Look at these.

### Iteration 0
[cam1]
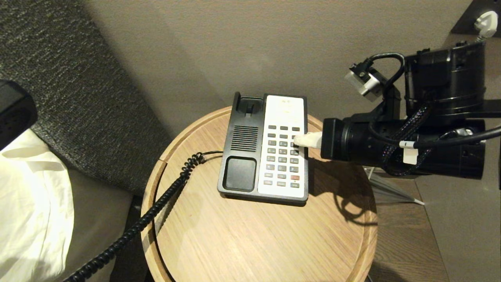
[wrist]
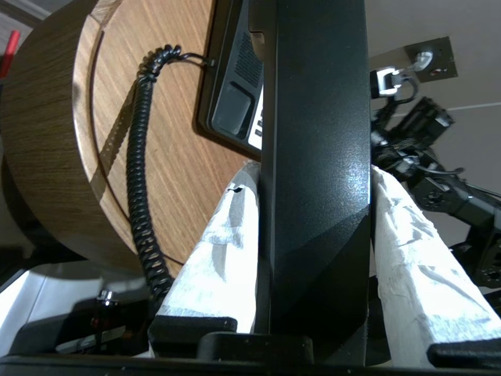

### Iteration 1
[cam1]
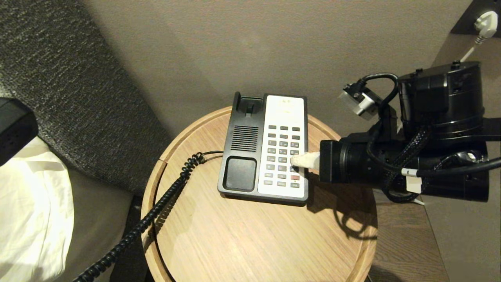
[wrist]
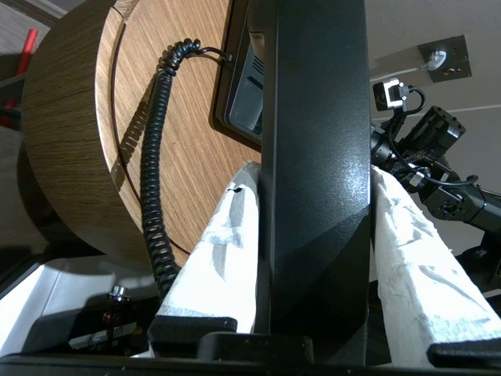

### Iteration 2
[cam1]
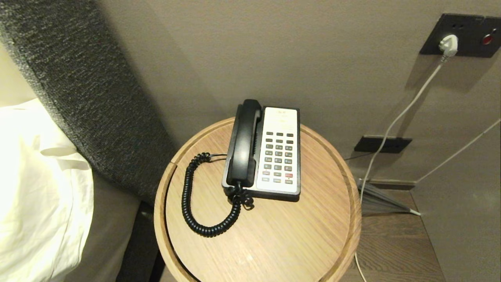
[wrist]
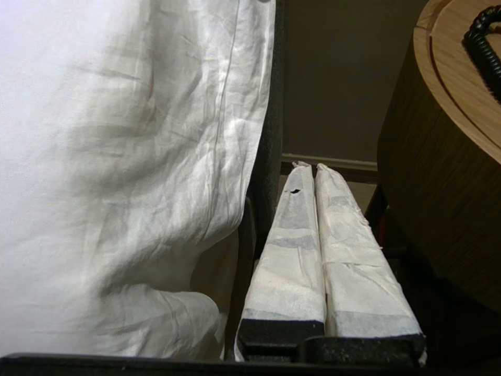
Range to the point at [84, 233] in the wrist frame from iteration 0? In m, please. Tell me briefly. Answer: Somewhere near 0.364 m.
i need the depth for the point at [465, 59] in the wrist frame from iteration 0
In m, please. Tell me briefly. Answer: Approximately 0.714 m.
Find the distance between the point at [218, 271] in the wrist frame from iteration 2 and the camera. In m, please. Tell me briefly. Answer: 0.394 m from the camera.
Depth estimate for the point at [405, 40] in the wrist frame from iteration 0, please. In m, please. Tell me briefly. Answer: 0.676 m.
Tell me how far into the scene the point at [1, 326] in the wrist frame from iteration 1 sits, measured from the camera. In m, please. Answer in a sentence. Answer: The depth is 0.529 m.
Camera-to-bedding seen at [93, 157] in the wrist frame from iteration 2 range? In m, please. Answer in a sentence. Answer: It's 0.185 m away.
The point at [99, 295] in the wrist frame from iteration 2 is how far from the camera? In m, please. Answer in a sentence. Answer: The point at [99, 295] in the wrist frame from iteration 2 sits about 0.172 m away.
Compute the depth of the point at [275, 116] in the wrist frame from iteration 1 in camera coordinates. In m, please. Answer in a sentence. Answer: Its depth is about 0.103 m.
